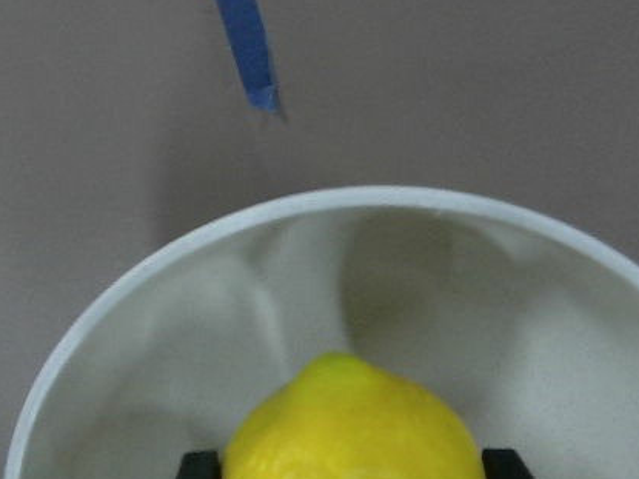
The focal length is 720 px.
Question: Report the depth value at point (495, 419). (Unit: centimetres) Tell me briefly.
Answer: Point (495, 419) sits about 21.0cm away.

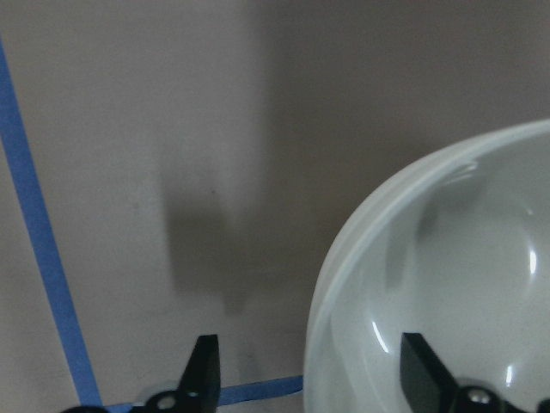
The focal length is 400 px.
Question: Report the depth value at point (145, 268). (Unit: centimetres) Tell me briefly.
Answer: Point (145, 268) sits about 17.9cm away.

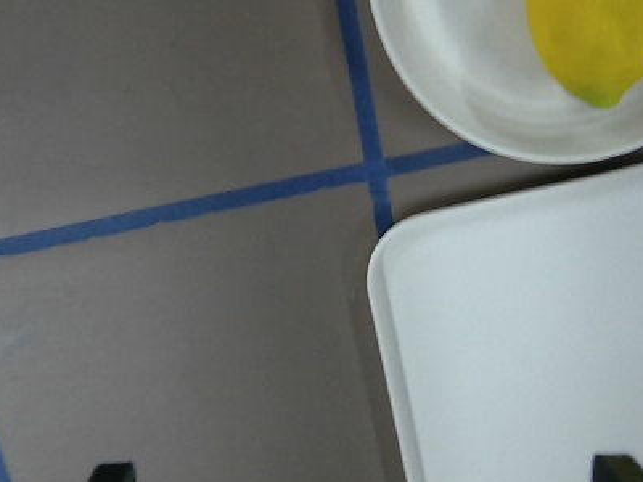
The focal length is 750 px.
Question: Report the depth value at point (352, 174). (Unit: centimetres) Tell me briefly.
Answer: Point (352, 174) sits about 35.7cm away.

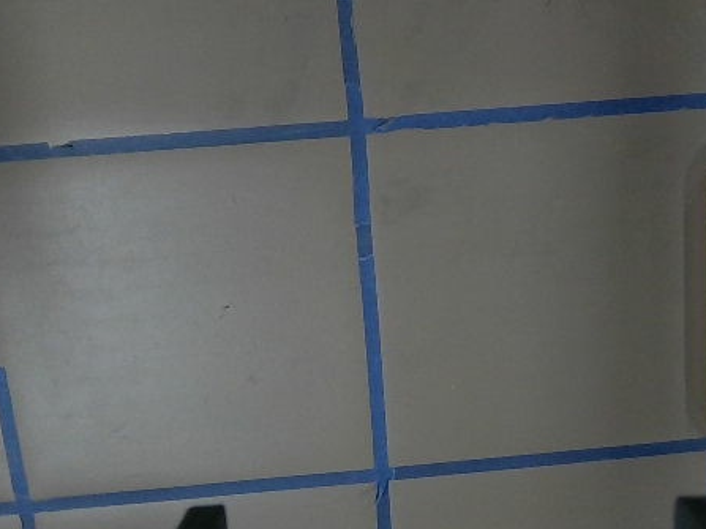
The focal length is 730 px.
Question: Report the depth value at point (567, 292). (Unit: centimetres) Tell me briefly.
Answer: Point (567, 292) sits about 48.3cm away.

